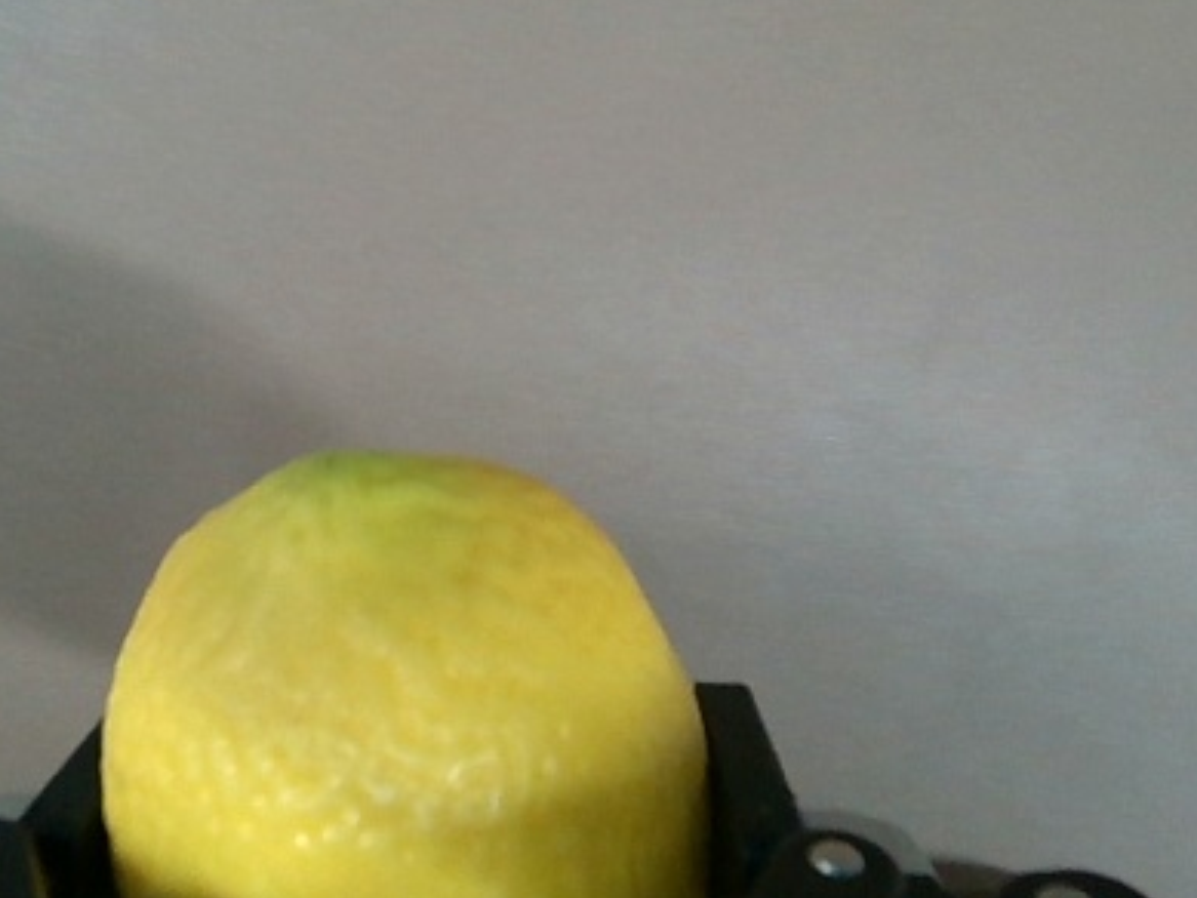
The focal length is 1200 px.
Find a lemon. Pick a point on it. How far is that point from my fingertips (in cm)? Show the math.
Where the fingertips would meet: at (442, 765), depth ≈ 16.4 cm
Lemon: at (407, 745), depth ≈ 11.0 cm
Ahead = object depth - fingertip depth = 11.0 - 16.4 = -5.4 cm
Right of the fingertips ≈ 0.0 cm
Down from the fingertips ≈ -2.2 cm
Distance = √(ahead² + right² + down²) = √((-5.4)² + 0.0² + (-2.2)²) = 5.8 cm
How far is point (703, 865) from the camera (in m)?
0.13
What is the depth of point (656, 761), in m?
0.12
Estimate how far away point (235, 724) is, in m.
0.11
